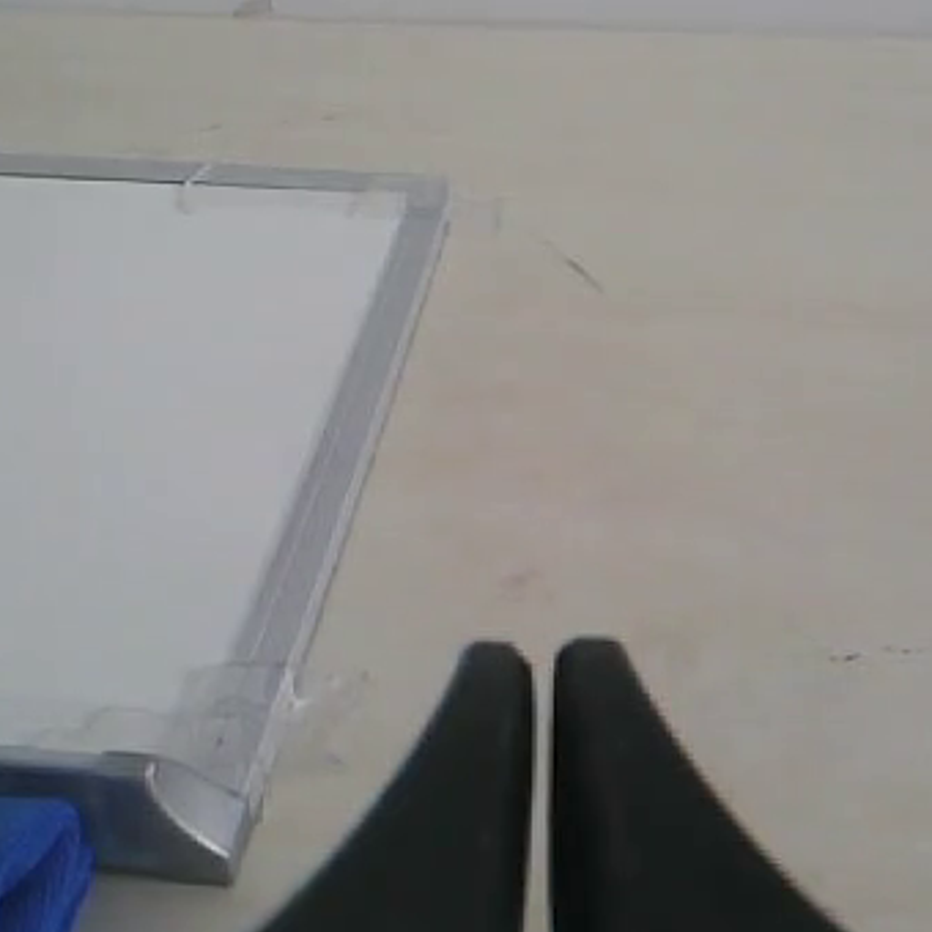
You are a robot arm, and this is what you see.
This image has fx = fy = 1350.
(1) Would you say the whiteboard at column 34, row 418 is left or right of the gripper?
Solution: left
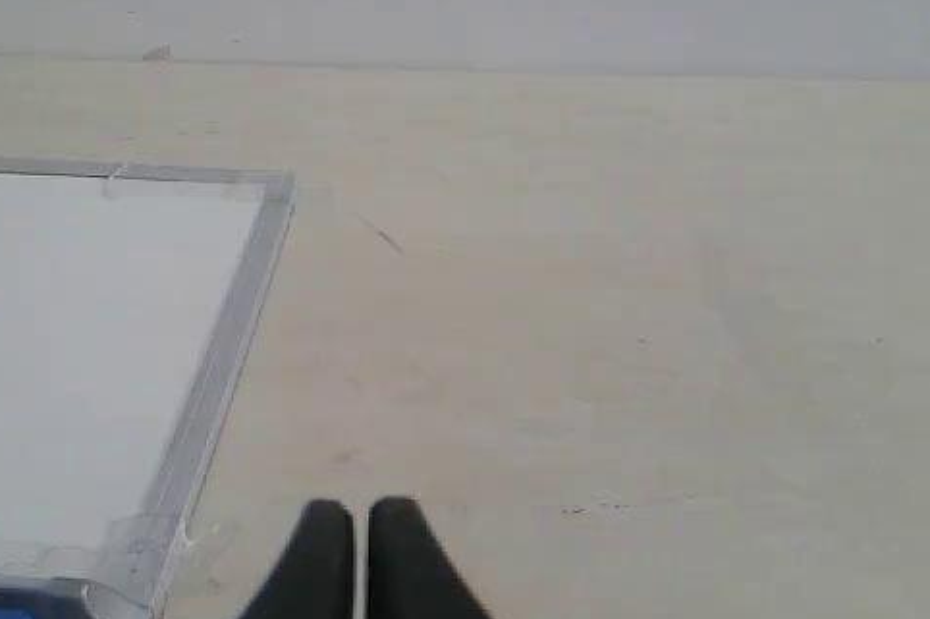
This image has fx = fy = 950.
(2) Would you say the whiteboard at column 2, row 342 is left or right of the gripper?
Solution: left
